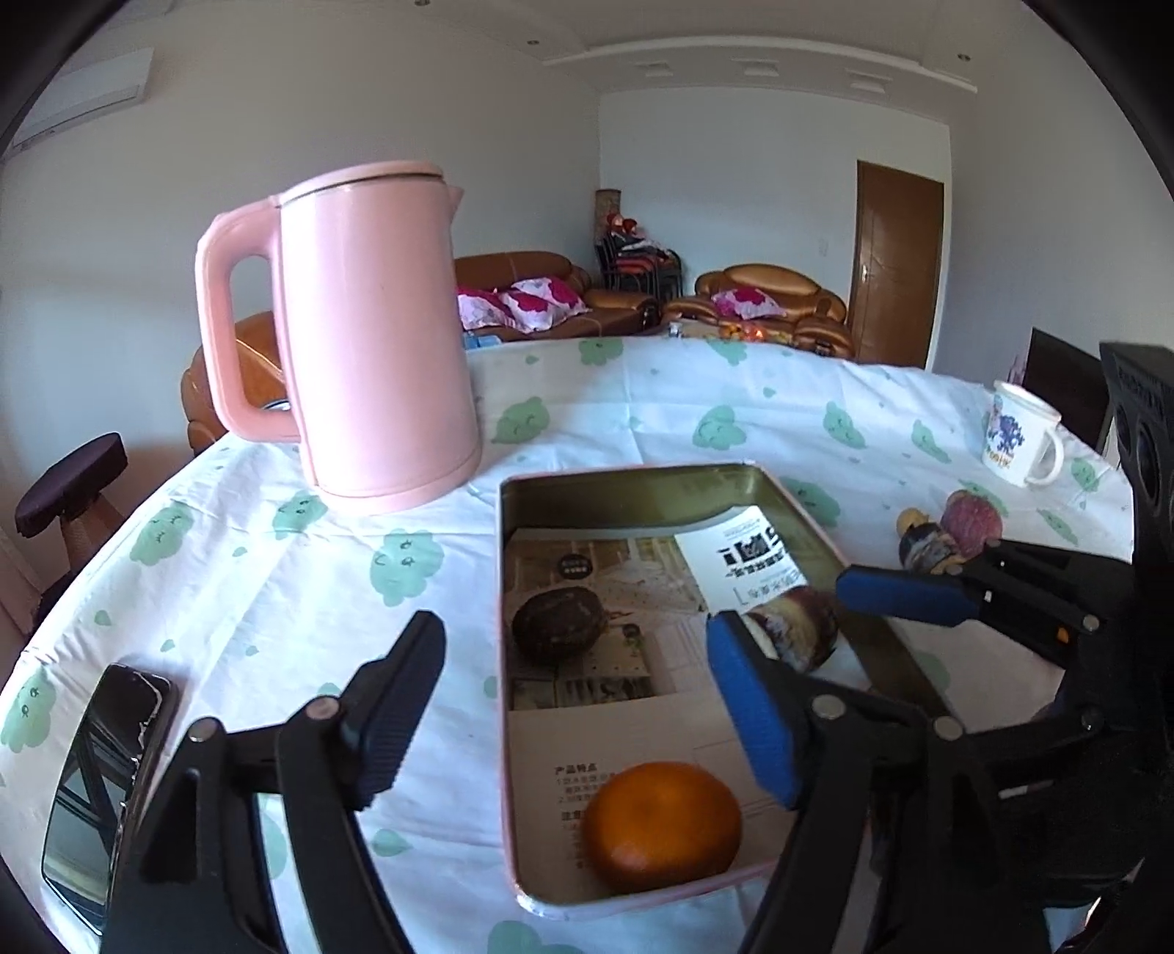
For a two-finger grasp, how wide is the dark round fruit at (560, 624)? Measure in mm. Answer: I'd estimate 40 millimetres.
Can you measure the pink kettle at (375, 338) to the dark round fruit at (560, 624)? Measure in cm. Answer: That's roughly 19.9 centimetres.
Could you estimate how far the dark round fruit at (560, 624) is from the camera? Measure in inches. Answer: That's 6.9 inches.
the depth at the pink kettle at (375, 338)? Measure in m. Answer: The pink kettle at (375, 338) sits about 0.240 metres away.
